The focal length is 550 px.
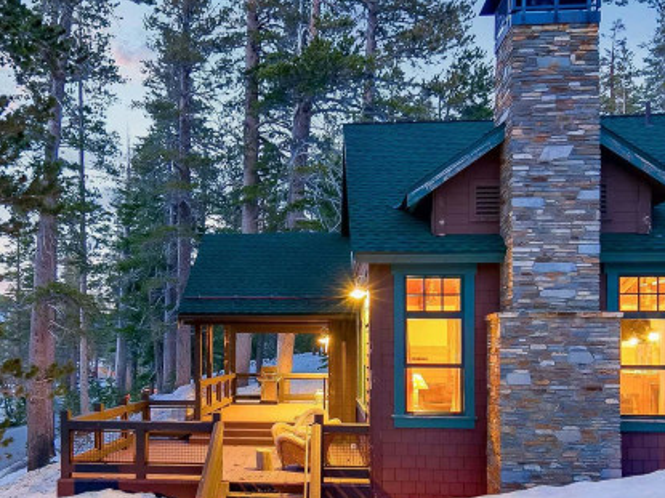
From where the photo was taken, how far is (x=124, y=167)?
32.2 m

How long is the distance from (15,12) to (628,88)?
4057 cm

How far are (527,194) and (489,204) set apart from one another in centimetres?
75

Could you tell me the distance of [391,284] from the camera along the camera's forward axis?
339 inches

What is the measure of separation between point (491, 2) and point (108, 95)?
64.5ft

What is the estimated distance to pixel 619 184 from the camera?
8841 millimetres

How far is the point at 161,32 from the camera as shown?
2355 centimetres

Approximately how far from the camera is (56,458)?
1679 centimetres

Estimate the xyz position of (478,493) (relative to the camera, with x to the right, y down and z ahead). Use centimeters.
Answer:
(206, 357, 852)

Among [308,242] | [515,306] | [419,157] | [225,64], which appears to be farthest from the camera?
[225,64]

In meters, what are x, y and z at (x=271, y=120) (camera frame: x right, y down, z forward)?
(-2.45, -4.98, 21.14)

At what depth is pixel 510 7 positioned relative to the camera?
839cm

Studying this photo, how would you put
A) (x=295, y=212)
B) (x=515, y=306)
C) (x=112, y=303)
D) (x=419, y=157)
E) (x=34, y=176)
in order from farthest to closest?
1. (x=112, y=303)
2. (x=295, y=212)
3. (x=419, y=157)
4. (x=515, y=306)
5. (x=34, y=176)

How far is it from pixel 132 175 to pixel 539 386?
29.8 metres

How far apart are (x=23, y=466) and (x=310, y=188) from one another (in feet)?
42.8

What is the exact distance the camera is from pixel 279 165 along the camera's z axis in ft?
72.6

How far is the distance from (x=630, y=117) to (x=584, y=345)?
6.49 metres

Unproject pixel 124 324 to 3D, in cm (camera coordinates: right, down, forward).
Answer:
(-1260, 451, 3212)

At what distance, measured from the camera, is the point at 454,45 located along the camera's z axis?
70.0 feet

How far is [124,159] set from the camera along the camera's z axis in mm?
34147

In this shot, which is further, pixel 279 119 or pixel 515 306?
pixel 279 119

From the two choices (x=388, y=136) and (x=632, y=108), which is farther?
(x=632, y=108)

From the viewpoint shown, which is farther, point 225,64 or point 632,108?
point 632,108
